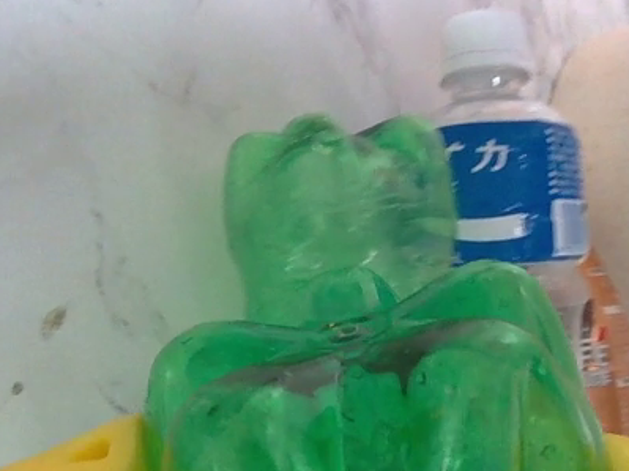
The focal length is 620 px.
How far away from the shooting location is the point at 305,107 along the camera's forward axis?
0.674ft

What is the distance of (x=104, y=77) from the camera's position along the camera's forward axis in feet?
0.522

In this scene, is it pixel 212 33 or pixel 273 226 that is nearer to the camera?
pixel 273 226

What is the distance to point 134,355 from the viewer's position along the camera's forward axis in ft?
0.521

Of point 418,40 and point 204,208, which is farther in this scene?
point 418,40

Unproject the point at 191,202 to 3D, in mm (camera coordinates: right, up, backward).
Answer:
(-33, 9, -174)

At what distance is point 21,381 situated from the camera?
14.0 cm

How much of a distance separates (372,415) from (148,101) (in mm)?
123

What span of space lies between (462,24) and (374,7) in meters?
0.036

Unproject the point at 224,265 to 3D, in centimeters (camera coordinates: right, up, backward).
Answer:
(-2.5, -0.9, -17.9)

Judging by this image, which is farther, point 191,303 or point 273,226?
point 191,303

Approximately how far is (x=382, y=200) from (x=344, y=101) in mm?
94

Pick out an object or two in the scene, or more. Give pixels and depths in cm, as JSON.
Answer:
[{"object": "green bottle", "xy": [375, 418], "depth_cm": 6.8}]

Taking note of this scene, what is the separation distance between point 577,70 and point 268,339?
1.001 ft

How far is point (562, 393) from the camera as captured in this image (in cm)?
7.4

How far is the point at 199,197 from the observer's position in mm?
175

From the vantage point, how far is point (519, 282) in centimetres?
8.9

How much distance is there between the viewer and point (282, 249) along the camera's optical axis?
0.415 ft
